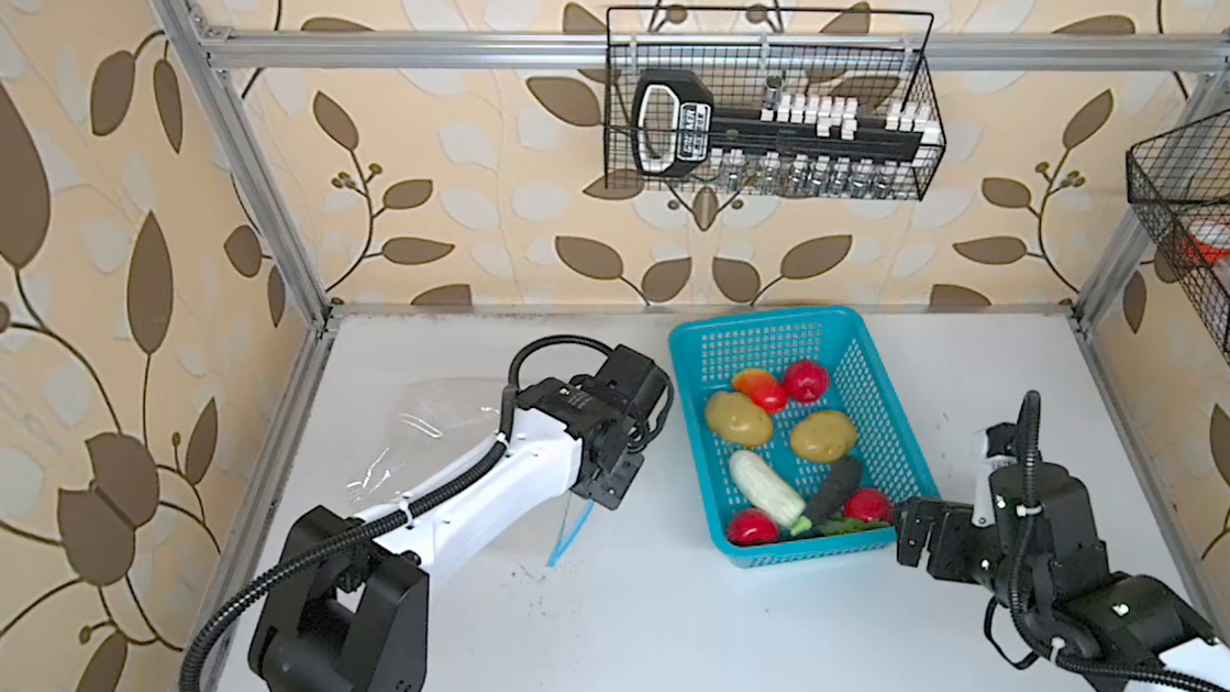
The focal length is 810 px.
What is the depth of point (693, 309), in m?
1.264
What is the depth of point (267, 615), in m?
0.493
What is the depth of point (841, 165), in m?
0.888
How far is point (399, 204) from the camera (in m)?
1.117
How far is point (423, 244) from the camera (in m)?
1.174
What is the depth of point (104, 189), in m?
0.803
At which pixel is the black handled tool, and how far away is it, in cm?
(677, 123), 84.7 cm
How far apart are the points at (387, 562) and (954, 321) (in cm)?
98.6
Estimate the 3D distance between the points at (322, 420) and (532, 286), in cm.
35.6
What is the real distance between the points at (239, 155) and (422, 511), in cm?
74.4
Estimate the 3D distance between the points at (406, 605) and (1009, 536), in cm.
43.1
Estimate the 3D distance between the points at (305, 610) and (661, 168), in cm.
59.0
